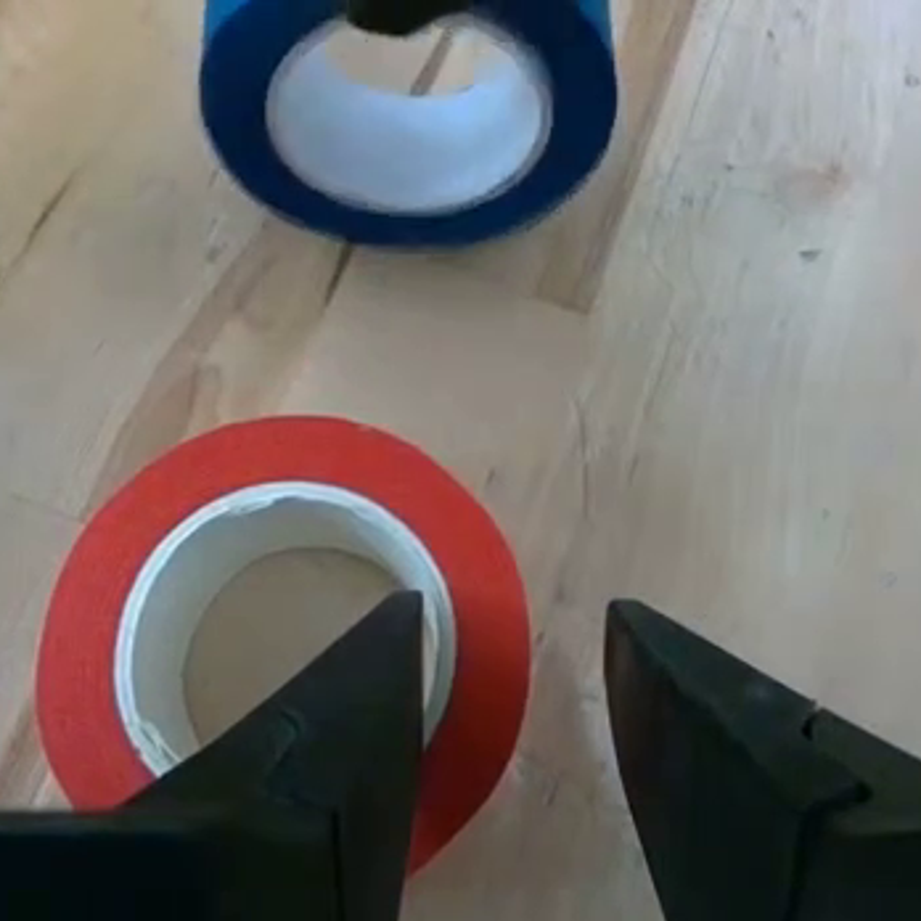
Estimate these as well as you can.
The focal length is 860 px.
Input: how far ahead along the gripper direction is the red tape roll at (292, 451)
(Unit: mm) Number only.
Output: 13
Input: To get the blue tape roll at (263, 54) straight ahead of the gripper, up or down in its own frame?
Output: up
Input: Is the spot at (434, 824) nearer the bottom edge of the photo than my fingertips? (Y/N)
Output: Y
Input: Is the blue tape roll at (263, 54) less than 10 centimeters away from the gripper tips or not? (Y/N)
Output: Y
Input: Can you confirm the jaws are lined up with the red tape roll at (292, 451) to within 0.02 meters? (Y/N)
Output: N
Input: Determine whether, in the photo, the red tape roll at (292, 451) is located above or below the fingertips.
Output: above
